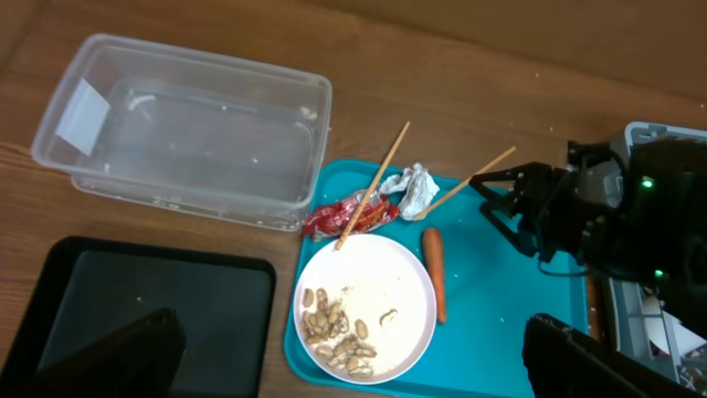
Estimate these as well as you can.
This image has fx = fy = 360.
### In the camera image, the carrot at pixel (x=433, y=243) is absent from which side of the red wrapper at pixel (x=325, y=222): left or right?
left

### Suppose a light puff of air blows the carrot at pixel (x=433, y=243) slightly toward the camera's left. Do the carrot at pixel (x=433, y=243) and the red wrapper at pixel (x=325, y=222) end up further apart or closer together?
closer together

